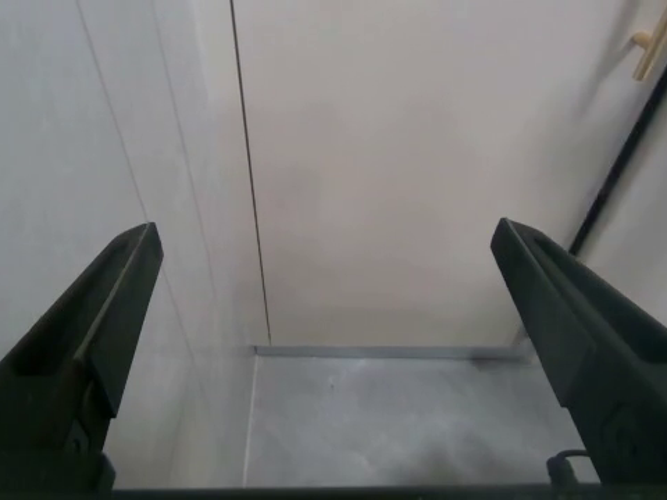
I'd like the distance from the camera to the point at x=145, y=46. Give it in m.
0.255 m, roughly.

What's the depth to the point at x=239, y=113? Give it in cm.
Close to 44.1 cm.

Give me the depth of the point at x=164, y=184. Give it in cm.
Looks like 29.1 cm.

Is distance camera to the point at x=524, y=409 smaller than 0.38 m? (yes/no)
No

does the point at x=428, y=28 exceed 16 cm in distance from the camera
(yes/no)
Yes

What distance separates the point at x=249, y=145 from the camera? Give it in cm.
Looks like 46.6 cm.

